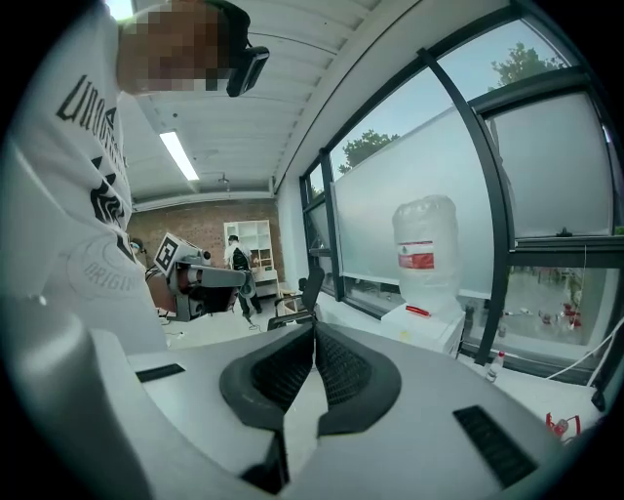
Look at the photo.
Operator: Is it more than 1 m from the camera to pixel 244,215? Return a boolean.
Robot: True
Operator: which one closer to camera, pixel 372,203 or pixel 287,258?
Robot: pixel 372,203
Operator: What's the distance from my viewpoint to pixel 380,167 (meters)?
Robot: 1.19
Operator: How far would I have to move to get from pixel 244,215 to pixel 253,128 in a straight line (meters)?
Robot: 2.12
